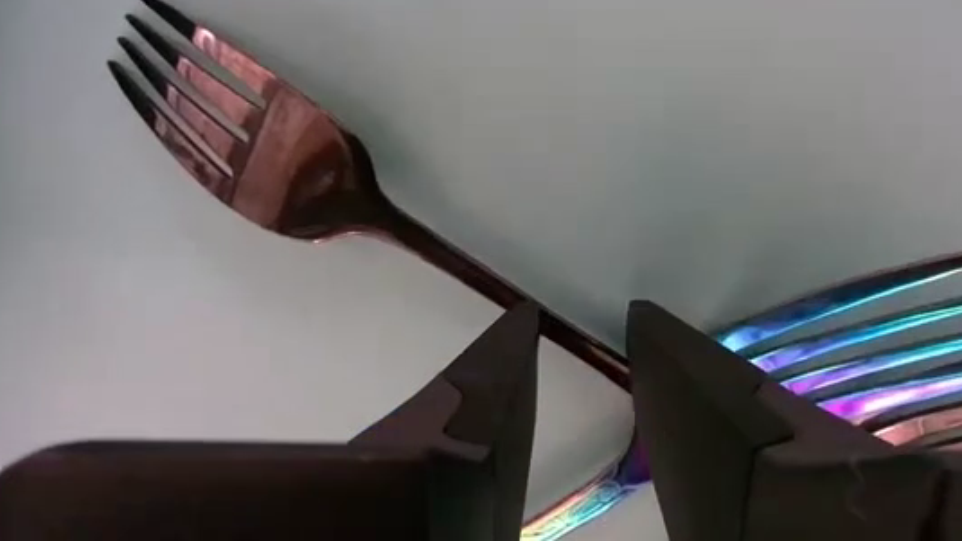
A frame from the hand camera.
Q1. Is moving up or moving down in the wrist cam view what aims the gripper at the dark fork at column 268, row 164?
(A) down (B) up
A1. B

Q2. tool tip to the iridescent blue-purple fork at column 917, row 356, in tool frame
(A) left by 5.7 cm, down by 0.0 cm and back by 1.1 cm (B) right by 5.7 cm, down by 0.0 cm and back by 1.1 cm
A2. B

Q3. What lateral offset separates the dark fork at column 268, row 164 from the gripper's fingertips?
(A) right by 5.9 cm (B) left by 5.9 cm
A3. B

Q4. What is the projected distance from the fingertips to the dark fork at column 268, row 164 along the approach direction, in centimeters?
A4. 1.1 cm

